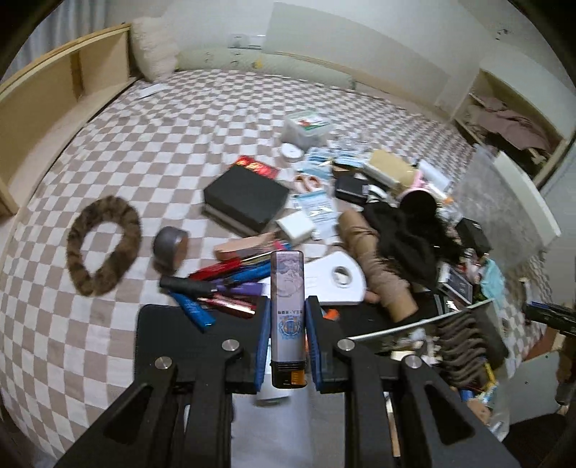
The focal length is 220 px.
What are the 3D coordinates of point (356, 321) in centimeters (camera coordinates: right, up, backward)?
(10.2, -10.8, -29.4)

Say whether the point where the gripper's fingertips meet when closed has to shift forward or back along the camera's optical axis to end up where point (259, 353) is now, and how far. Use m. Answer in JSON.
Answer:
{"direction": "back", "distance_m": 0.053}

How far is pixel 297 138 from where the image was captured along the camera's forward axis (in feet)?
1.506

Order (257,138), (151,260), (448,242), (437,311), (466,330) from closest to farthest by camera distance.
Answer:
1. (466,330)
2. (151,260)
3. (437,311)
4. (448,242)
5. (257,138)

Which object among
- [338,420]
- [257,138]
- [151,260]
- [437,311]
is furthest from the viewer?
[257,138]

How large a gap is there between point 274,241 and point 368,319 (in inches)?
7.27

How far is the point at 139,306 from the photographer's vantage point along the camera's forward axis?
23.2cm

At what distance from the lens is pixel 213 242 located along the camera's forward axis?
321mm

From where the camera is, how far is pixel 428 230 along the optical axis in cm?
36.9

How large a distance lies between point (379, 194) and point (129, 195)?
509 mm

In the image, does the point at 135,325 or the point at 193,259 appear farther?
the point at 193,259

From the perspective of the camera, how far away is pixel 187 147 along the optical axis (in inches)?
16.64

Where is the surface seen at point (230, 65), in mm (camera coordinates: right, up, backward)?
(-250, 812, -721)

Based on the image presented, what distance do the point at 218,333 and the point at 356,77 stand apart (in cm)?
134.6

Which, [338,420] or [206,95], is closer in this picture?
[338,420]

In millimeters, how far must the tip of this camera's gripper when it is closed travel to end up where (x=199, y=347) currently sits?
166

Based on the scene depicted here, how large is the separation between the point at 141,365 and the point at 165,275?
12.1cm

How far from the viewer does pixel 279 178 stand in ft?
1.398

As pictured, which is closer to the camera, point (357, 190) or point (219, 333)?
point (219, 333)

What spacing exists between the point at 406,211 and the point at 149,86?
939 millimetres

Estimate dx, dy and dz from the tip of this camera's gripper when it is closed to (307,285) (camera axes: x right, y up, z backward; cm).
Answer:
(2.9, -1.8, -16.8)

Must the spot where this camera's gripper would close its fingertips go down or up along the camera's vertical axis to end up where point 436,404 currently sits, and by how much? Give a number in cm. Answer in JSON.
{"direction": "down", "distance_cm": 1.7}

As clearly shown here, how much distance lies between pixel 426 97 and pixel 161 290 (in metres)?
1.668

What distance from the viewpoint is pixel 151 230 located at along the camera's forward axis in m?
0.299

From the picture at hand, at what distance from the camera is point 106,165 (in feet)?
1.100

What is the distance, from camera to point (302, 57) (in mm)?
820

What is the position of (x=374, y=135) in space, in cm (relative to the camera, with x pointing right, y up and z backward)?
(29.6, 37.3, -63.4)
